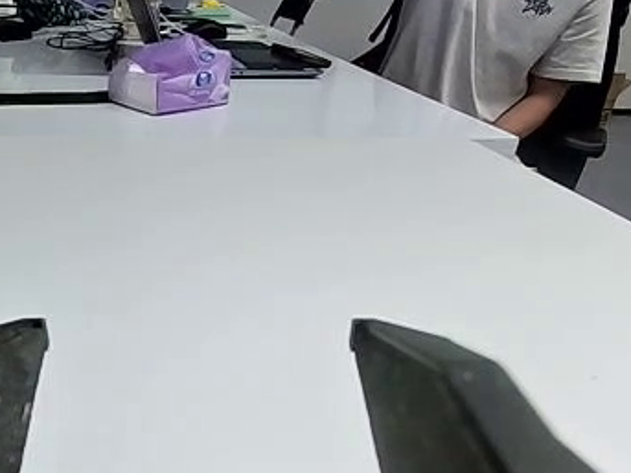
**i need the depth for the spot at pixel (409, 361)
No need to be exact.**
Maybe 8 cm.

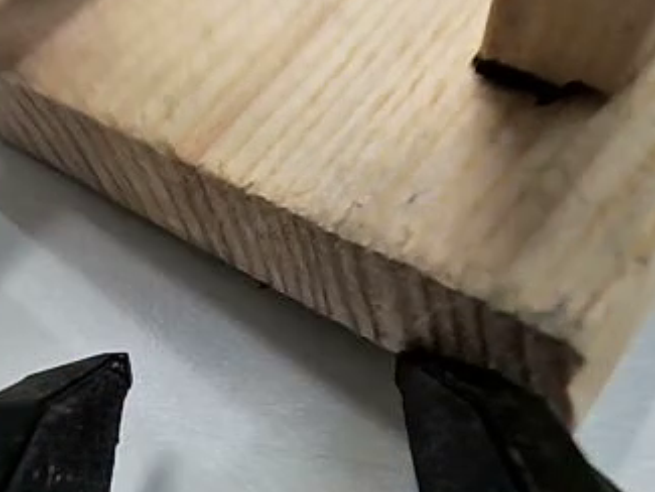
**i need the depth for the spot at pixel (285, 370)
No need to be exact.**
Maybe 11 cm.

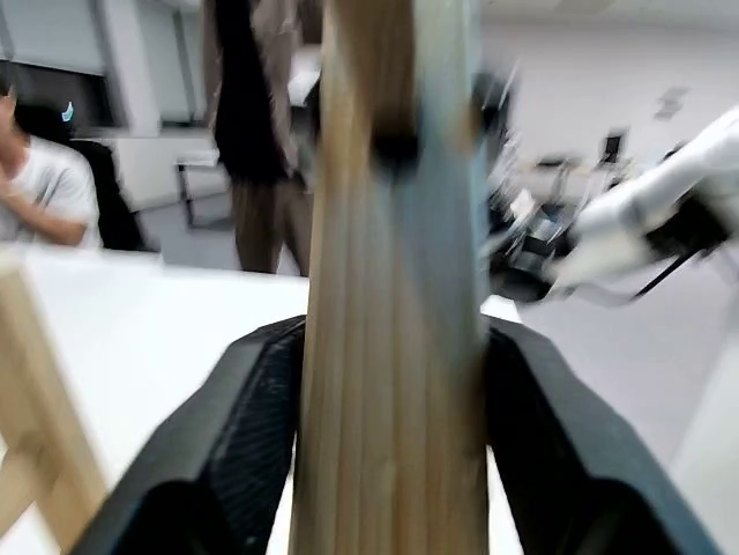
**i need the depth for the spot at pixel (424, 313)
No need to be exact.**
Maybe 8 cm.

